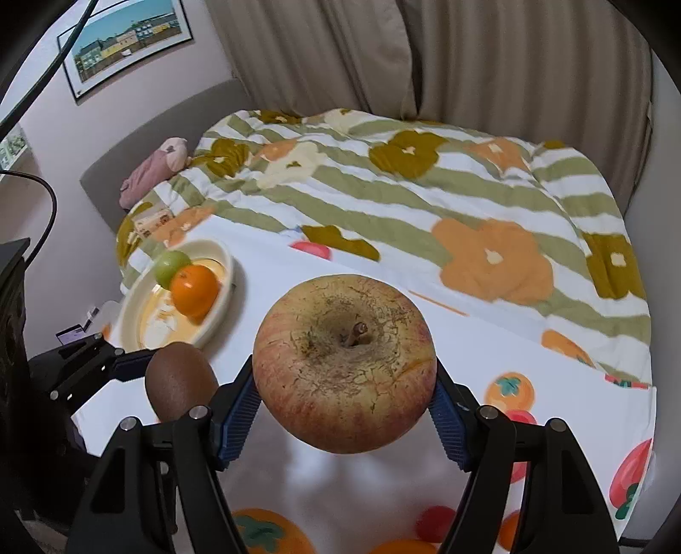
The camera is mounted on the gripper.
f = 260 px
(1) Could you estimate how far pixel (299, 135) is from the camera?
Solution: about 105.5 cm
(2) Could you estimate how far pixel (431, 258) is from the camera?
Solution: about 48.7 cm
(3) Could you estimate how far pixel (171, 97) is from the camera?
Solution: about 87.3 cm
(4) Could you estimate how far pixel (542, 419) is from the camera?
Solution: about 15.0 cm
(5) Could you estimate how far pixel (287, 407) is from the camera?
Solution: about 7.3 cm
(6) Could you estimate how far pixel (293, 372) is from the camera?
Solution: about 7.4 cm
